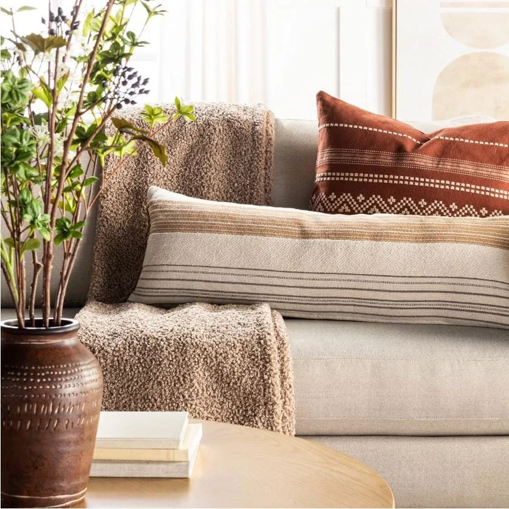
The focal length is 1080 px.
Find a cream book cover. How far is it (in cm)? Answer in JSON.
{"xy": [143, 468], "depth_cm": 193.6}
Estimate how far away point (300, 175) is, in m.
3.81
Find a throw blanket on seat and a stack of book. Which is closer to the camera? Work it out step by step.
Throw blanket on seat: at (186, 334), depth: about 277.9 cm
Stack of book: at (146, 444), depth: about 194.9 cm
Comparison: 194.9 < 277.9
Closer to the camera: stack of book
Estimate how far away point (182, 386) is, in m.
2.72
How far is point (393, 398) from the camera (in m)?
2.80
